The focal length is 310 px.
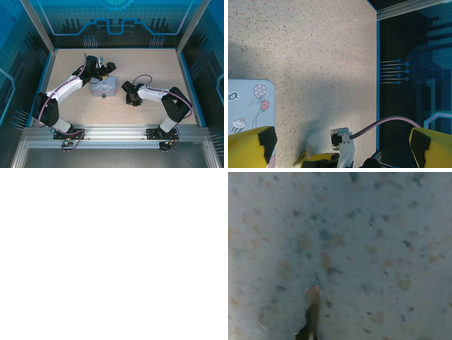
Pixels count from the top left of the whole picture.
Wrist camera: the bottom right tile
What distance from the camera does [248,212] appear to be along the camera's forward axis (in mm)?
79

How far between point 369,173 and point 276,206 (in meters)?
0.024

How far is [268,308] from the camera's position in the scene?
0.085 meters

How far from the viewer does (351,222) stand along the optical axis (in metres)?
0.077

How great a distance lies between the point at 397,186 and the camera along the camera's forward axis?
74mm

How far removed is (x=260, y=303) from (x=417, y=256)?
0.044 metres

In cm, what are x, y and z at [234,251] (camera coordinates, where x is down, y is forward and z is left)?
(-0.1, 8.2, 2.7)

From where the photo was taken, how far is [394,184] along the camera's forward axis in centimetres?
7.4

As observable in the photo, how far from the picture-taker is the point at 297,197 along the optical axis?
0.077 m

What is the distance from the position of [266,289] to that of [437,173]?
0.170 feet

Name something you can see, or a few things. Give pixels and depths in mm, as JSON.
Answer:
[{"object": "key", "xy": [307, 334], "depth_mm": 85}]

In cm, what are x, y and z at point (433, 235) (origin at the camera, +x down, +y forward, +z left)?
(-0.5, 7.6, -2.3)

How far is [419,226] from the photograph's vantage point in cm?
7.6

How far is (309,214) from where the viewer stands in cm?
7.8
